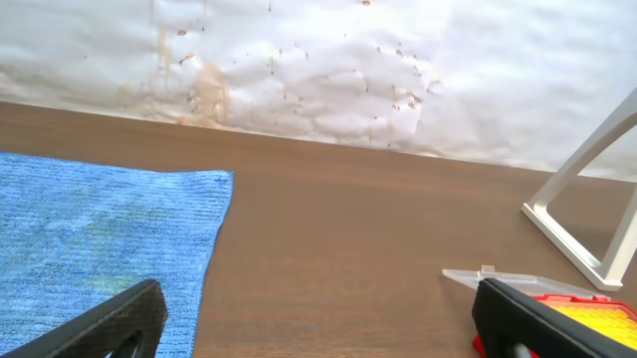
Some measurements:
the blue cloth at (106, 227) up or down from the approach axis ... down
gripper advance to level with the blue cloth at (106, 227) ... 196 mm
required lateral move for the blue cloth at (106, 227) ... left
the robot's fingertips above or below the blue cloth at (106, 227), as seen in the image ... below
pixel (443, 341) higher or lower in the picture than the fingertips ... lower
